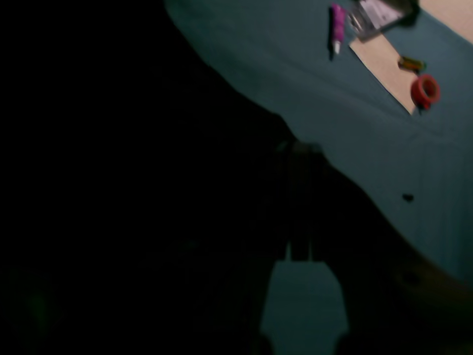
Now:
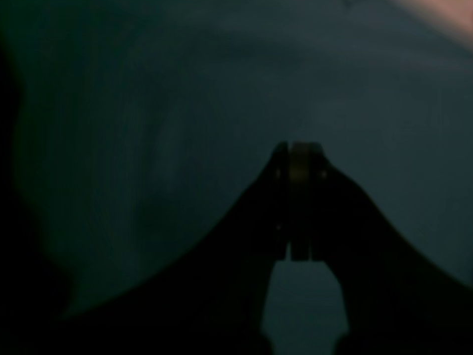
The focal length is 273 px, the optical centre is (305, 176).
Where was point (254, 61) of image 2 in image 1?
[249, 82]
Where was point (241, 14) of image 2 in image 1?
[242, 42]
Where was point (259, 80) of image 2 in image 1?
[252, 97]
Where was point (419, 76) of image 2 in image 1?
[366, 119]
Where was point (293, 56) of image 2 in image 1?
[280, 84]
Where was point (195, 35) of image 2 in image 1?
[203, 49]
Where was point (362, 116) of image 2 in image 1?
[327, 140]
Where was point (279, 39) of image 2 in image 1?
[270, 69]
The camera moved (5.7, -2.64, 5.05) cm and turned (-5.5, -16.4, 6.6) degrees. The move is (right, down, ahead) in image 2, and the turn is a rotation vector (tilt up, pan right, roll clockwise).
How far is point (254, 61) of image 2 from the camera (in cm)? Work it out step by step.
Same point in image 1: (249, 82)
Lens distortion: small
Without the rotation = (249, 82) rotated by (5.5, 16.4, -6.6) degrees = (315, 57)
Parallax in x = 315 - 254 = 61 px
Pixels from centre = 315 - 305 = 10 px
Depth = (focal length * move right - pixels from centre * move ahead) / parallax = (273 * 5.7 - 10 * 5.05) / 61 = (1556.1 - 50.5) / 61 = 1505.6 / 61 = 24.7 cm
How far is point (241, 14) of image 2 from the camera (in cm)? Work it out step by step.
Same point in image 1: (242, 42)
Lens distortion: small
Without the rotation = (242, 42) rotated by (5.5, 16.4, -6.6) degrees = (303, 17)
Parallax in x = 303 - 241 = 62 px
Pixels from centre = 303 - 305 = -2 px
Depth = (focal length * move right - pixels from centre * move ahead) / parallax = (273 * 5.7 - (-2) * 5.05) / 62 = (1556.1 - (-10.1)) / 62 = 1566.2 / 62 = 25.3 cm
